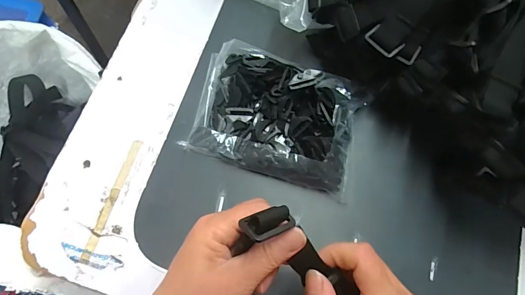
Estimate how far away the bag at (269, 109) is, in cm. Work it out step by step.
Opposite edges: (202, 90), (351, 141)
Actual size ≈ 16.9 cm
Size in pixels = √((351 − 202)² + (141 − 90)²) = 157 px
Focal length ≈ 340 px
Distance = focal length × actual size / size in pixels = 340 × 16.9 / 157 = 36.6 cm
